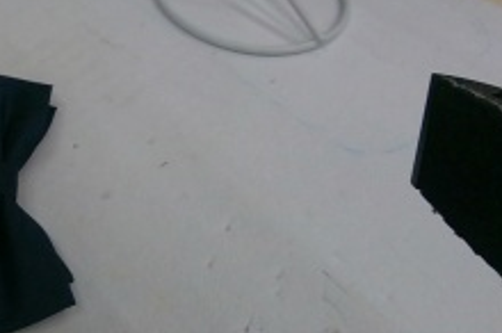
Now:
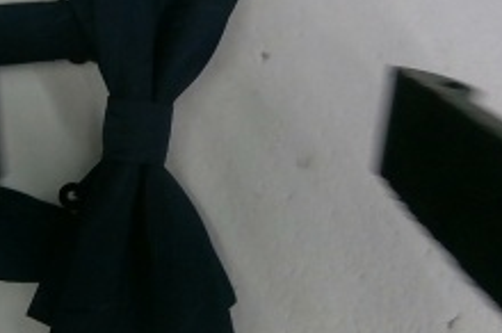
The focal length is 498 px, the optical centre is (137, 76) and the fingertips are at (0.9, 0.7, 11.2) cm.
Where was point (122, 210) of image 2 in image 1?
out of view
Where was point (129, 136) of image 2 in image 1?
out of view
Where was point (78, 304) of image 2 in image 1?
out of view
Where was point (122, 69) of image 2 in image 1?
out of view
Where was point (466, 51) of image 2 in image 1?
[187, 124]
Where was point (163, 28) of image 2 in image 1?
[8, 131]
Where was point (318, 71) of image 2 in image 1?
[107, 148]
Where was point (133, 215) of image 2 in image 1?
out of view
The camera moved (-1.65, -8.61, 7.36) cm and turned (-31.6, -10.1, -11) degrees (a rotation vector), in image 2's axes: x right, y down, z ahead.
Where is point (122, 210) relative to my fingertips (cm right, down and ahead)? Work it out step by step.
Same point in image 1: out of view, so can't triangulate
Estimated depth ~ 10.4 cm
Right of the camera = (x - centre x) * depth / focal length = (122 - 137) * 10.4 / 498 = -0.3 cm
Down from the camera = (y - centre y) * depth / focal length = (210 - 76) * 10.4 / 498 = 2.8 cm
From the fingertips = (right, down, depth) - fingertips = (-0.3, 2.8, 10.4) - (0.9, 0.7, 11.2) = (-1.2, 2.1, -0.8) cm
Between the fingers? no
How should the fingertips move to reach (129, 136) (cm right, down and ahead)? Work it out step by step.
Same point in image 1: out of view, so can't triangulate
Estimated depth ~ 11.0 cm
Right of the camera = (x - centre x) * depth / focal length = (129 - 137) * 11.0 / 498 = -0.2 cm
Down from the camera = (y - centre y) * depth / focal length = (136 - 76) * 11.0 / 498 = 1.3 cm
From the fingertips = (right, down, depth) - fingertips = (-0.2, 1.3, 11.0) - (0.9, 0.7, 11.2) = (-1.1, 0.6, -0.2) cm
Between the fingers? yes
